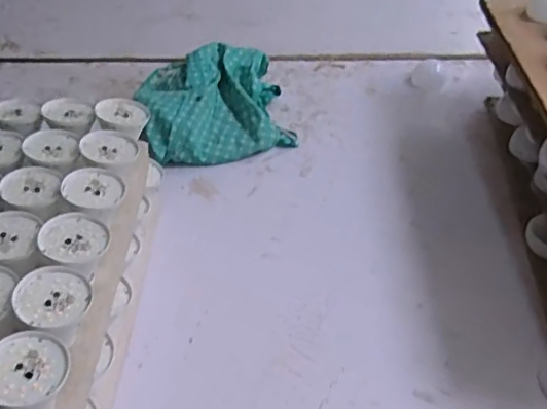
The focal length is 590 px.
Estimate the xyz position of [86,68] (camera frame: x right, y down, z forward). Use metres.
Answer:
(-0.367, -0.268, 1.152)

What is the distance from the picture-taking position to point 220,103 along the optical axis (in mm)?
981

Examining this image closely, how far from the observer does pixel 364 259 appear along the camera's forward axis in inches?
30.88

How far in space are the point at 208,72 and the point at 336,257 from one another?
0.423 metres

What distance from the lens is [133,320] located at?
0.712 metres

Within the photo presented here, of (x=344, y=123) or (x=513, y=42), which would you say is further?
(x=344, y=123)

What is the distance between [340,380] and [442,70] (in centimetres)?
67.9

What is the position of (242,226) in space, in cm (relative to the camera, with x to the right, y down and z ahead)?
(-4.5, 3.2, 84.0)

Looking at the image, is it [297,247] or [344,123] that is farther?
[344,123]

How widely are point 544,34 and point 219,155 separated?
49.9 cm

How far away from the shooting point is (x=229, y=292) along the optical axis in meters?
0.747

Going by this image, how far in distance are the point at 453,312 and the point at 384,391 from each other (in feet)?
0.502

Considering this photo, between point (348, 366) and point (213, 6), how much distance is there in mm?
961

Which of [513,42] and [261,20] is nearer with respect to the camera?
[513,42]

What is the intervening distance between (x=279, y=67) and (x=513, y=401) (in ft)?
2.398

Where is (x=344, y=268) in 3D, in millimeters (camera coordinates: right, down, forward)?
(93, 84, 772)

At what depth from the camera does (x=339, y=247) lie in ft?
2.623

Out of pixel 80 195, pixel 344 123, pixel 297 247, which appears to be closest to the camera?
pixel 80 195

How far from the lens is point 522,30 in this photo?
836 millimetres

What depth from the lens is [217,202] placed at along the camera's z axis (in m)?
0.873

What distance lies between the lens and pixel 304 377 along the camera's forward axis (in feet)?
2.157

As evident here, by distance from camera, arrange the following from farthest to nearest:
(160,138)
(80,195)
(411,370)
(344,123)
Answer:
(344,123) > (160,138) > (411,370) > (80,195)

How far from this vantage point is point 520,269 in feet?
2.525
